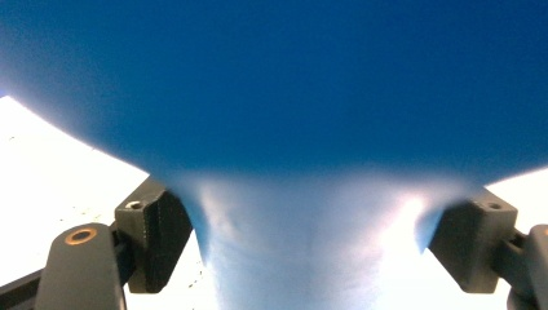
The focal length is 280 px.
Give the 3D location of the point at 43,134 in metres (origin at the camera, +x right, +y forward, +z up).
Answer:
(-0.194, 0.235, 0.016)

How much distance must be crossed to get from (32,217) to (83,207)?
31 millimetres

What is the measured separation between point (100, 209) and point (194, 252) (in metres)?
0.074

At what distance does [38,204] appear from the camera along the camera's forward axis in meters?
0.184

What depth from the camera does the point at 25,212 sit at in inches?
7.08

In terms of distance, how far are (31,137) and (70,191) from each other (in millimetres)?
87

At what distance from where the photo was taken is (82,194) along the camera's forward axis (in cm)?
18.8

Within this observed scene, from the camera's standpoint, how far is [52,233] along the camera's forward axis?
0.168 meters

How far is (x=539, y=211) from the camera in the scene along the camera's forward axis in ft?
0.513

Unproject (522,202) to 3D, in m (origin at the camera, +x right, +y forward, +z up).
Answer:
(0.145, 0.162, -0.028)

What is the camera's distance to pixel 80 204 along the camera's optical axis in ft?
0.596

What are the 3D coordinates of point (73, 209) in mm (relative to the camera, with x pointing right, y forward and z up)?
(-129, 179, -36)

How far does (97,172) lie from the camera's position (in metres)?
0.201

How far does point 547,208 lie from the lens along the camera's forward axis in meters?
0.157

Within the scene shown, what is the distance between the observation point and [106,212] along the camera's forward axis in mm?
176
